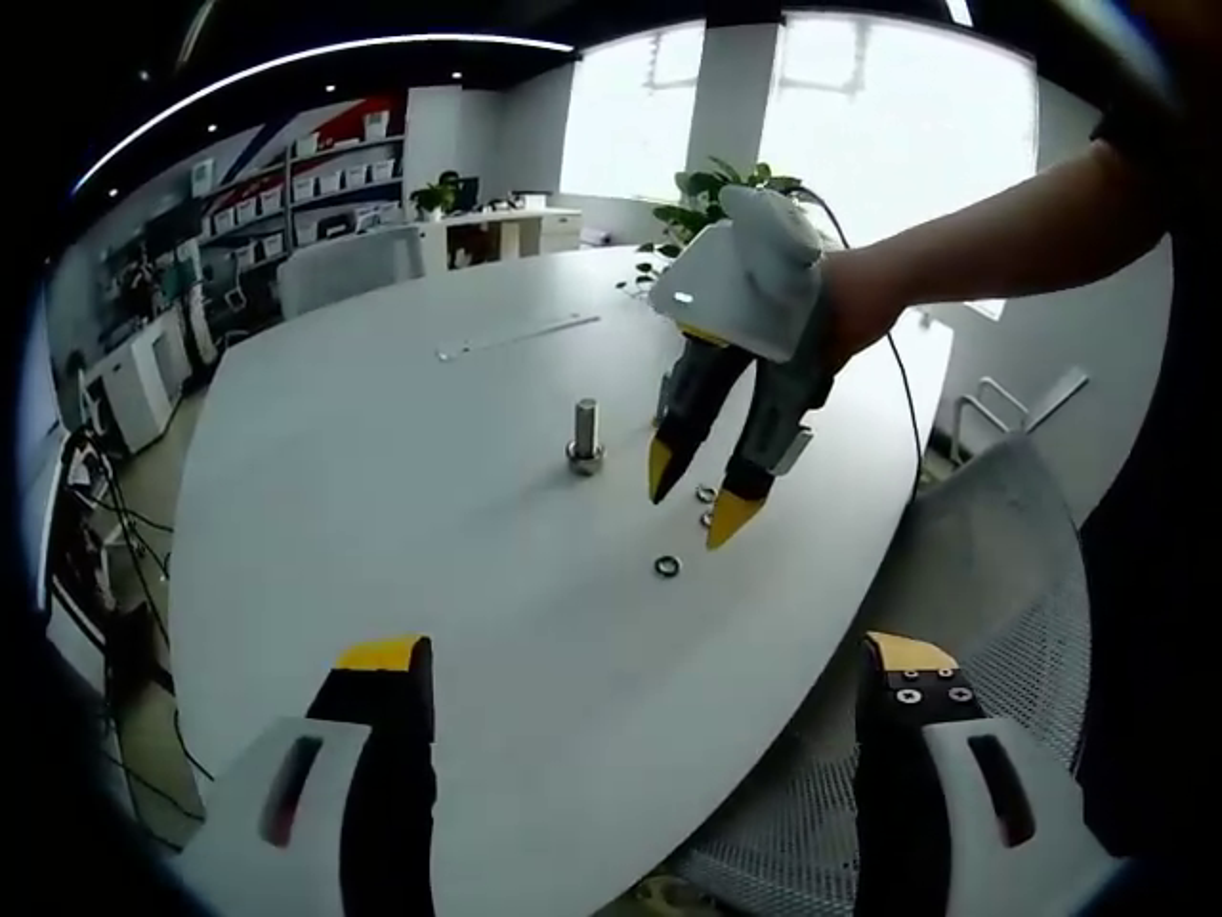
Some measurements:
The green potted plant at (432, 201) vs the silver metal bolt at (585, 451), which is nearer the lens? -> the silver metal bolt
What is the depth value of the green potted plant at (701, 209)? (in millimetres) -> 838 mm
